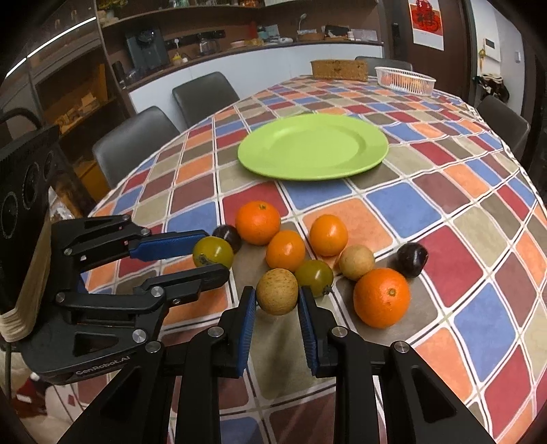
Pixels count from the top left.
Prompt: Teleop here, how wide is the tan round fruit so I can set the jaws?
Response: 2.3 cm

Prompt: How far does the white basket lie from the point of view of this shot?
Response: 51.0 cm

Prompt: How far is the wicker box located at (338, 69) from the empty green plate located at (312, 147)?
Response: 74.9 cm

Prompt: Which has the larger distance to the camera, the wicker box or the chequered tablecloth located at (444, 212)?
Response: the wicker box

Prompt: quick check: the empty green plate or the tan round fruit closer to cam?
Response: the tan round fruit

